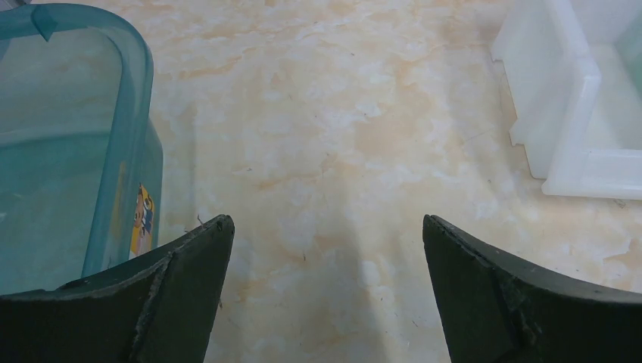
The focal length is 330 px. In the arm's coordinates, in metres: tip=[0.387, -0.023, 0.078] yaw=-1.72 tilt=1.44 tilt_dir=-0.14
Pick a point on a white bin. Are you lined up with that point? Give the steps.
White bin: at (567, 45)
Where the gripper would land if it went straight down: (332, 266)
Error right in the image ~ 0.134 m
Error up in the image ~ 0.096 m
Image right, in the arm's axes = (cos(yaw), sin(yaw)) = (cos(-1.72), sin(-1.72)) = (-0.149, -0.989)
Image up, in the arm's axes = (-sin(yaw), cos(yaw)) = (0.989, -0.149)
Move = error right * image right + error up * image up = 0.134 * (-0.149, -0.989) + 0.096 * (0.989, -0.149) = (0.075, -0.147) m
Goal = tip + move = (0.387, -0.023) + (0.075, -0.147) = (0.462, -0.170) m
Length of the move = sqrt(0.075**2 + (-0.147)**2) = 0.165 m
Lined up (within 0.02 m)? 0.165 >= 0.02, so no
